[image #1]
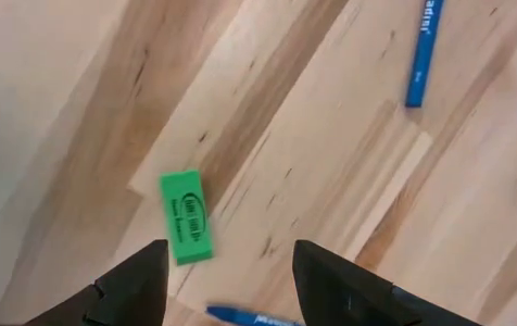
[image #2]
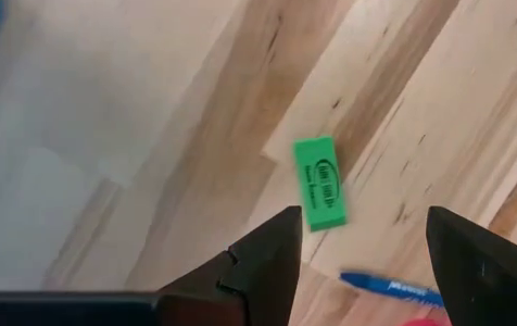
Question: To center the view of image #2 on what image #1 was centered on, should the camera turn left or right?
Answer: right

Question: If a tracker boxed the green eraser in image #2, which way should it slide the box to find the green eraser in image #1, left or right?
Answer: left

